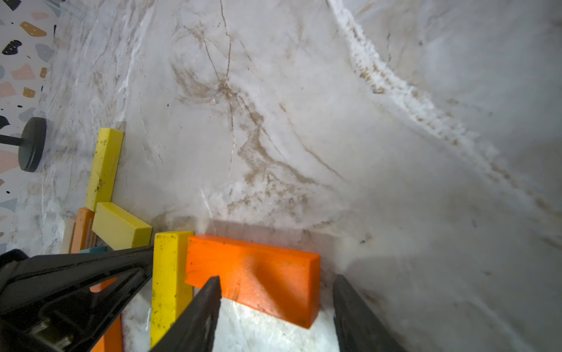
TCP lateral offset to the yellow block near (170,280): 76 mm left.
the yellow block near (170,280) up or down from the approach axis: Down.
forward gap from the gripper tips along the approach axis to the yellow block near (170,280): 30 mm.
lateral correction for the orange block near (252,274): 14 mm left.
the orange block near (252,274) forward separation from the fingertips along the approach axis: 10 mm.
